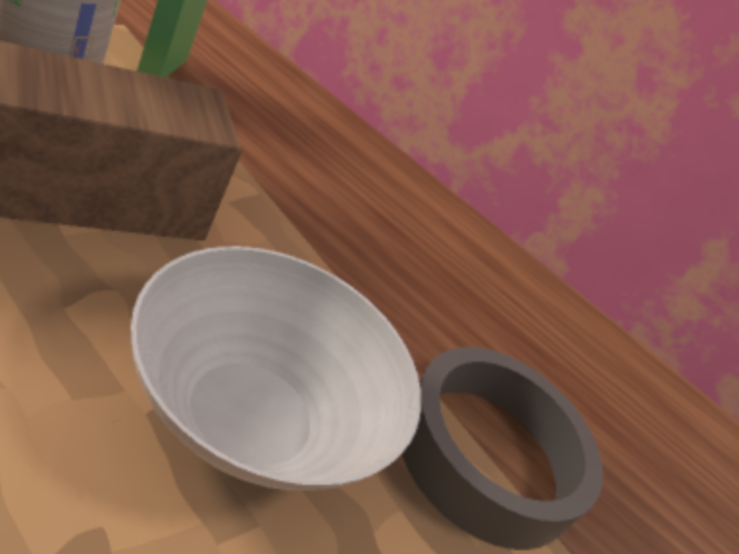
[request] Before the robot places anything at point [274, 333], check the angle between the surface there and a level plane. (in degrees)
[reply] 44°
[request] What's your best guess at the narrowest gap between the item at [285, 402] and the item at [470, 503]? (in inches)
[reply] 0.7 inches
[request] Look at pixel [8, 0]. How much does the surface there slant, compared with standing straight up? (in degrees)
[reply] 0°
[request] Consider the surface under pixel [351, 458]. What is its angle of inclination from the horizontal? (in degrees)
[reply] 49°
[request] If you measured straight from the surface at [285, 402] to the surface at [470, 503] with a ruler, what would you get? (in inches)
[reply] 3.4 inches
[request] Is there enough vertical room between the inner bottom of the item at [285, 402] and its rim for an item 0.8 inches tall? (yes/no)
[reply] yes
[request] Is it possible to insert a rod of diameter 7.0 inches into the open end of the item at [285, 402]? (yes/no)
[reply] no
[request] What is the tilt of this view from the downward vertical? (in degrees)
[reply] 55°
